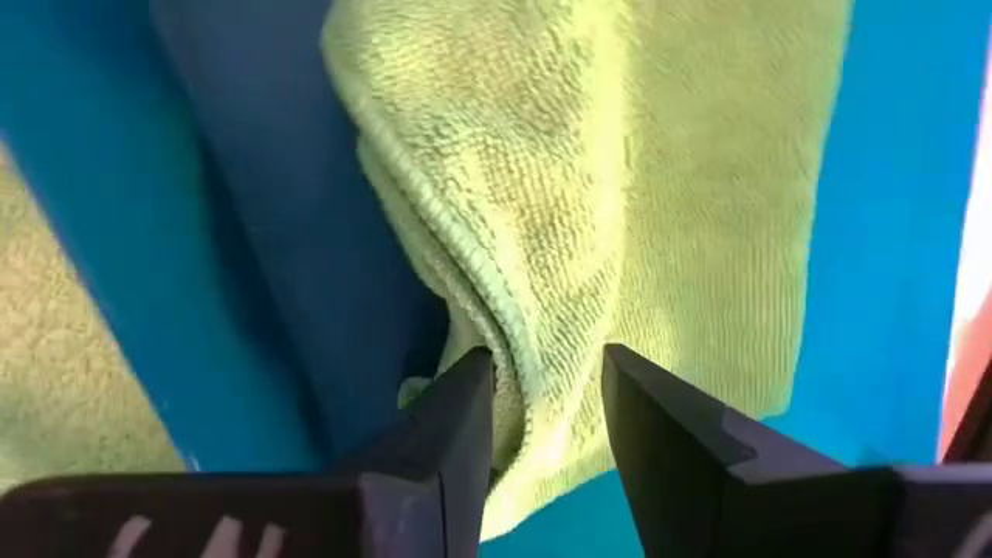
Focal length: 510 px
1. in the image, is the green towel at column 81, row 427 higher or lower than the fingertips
lower
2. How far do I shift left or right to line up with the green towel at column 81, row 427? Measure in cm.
left: 13.3 cm
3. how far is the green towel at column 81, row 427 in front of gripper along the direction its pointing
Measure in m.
0.025 m
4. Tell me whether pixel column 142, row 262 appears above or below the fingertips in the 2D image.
above
